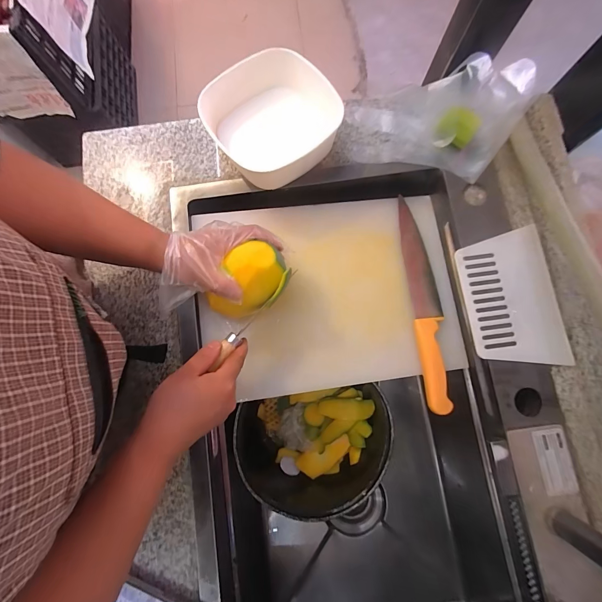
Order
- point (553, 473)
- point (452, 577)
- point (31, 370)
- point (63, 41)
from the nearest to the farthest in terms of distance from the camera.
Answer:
point (31, 370)
point (553, 473)
point (452, 577)
point (63, 41)

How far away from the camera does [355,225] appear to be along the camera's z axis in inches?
18.77

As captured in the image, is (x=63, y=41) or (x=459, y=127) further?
(x=63, y=41)

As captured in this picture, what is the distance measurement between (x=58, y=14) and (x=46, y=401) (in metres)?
1.426

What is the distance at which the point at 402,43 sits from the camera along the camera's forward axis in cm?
146.6

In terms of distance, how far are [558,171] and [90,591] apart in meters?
0.613

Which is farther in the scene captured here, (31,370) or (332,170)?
(332,170)

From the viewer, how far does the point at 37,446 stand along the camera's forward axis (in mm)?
176

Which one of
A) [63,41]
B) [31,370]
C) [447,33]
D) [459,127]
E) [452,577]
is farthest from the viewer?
[63,41]

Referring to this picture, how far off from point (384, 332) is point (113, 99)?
1.501 metres

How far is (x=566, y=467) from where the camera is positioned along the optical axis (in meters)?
0.364

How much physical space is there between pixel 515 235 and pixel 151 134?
553 millimetres

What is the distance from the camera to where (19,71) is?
915 millimetres

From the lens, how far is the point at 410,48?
146.2 centimetres

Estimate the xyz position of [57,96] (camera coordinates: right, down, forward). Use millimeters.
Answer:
(-793, -666, 1013)

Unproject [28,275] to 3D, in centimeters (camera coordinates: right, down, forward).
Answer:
(-17.4, -1.6, 19.9)

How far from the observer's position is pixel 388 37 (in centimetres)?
147.8

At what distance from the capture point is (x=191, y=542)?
14.54 inches

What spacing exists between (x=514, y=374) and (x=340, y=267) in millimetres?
263

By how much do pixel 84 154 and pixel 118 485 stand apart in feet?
1.544

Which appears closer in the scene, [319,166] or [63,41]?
[319,166]

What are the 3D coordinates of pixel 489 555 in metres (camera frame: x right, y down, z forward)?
(0.310, 0.418, 0.510)

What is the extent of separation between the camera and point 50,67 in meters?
0.943
